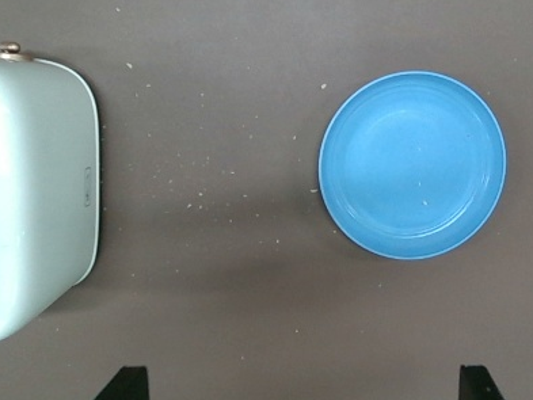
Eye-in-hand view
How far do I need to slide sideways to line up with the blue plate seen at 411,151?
right 86 millimeters
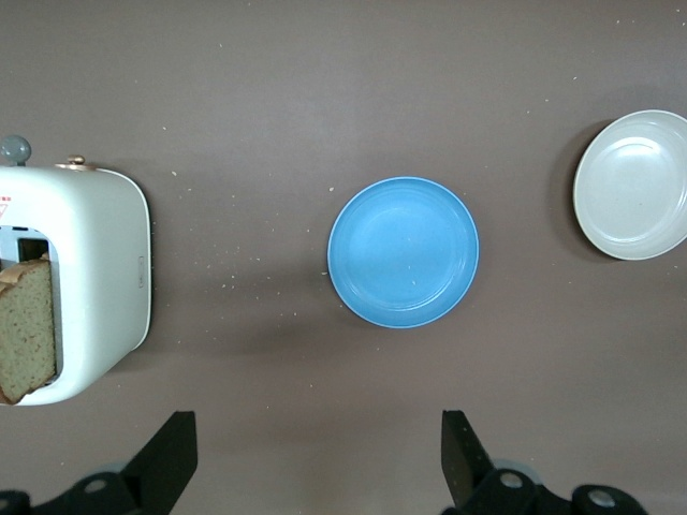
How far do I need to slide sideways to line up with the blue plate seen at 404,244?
right 85 millimeters
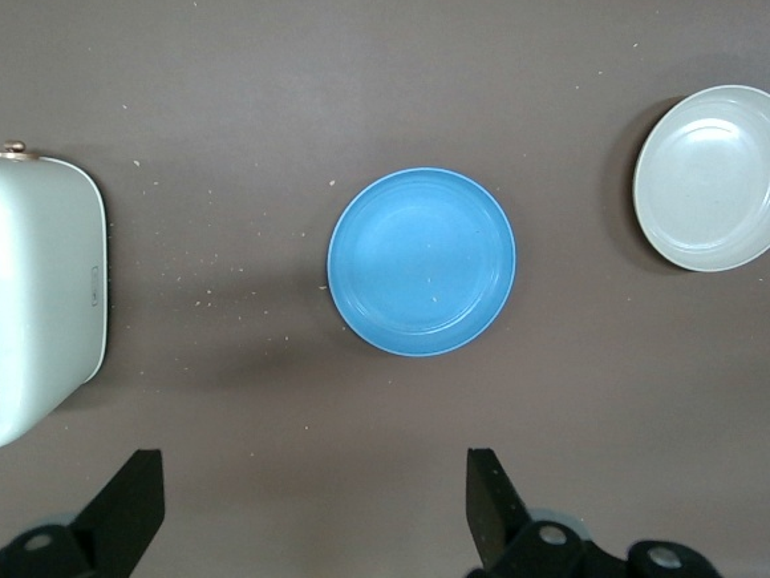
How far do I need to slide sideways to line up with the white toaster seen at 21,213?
left 226 millimeters
